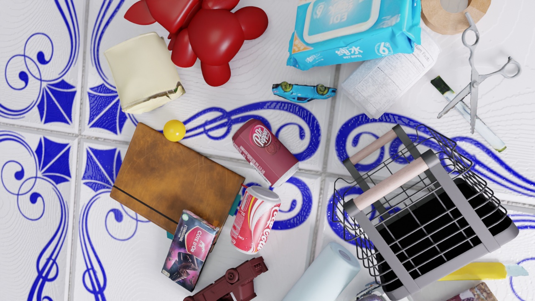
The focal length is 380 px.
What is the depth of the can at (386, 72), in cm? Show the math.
Edge pixels: (355, 104), (429, 34)
Physical span across the view ~ 15.2 cm
Span in pixels = sqrt((429 - 355)**2 + (104 - 34)**2) = 102 px
Depth = focal length * physical span / span in pixels = 380 * 15.2 / 102 = 56.6 cm
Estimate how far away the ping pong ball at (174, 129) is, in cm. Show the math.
Edge pixels: (162, 130), (185, 130)
Physical span across the view ~ 4.2 cm
Span in pixels = 185 - 162 = 23 px
Depth = focal length * physical span / span in pixels = 380 * 4.2 / 23 = 69.4 cm
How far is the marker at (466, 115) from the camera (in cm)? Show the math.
Edge pixels: (433, 79), (503, 150)
Physical span across the view ~ 15.0 cm
Span in pixels = sqrt((503 - 433)**2 + (150 - 79)**2) = 100 px
Depth = focal length * physical span / span in pixels = 380 * 15.0 / 100 = 57.0 cm
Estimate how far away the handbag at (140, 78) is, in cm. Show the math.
Edge pixels: (130, 39), (157, 108)
Physical span across the view ~ 13.4 cm
Span in pixels = sqrt((157 - 130)**2 + (108 - 39)**2) = 74 px
Depth = focal length * physical span / span in pixels = 380 * 13.4 / 74 = 68.8 cm
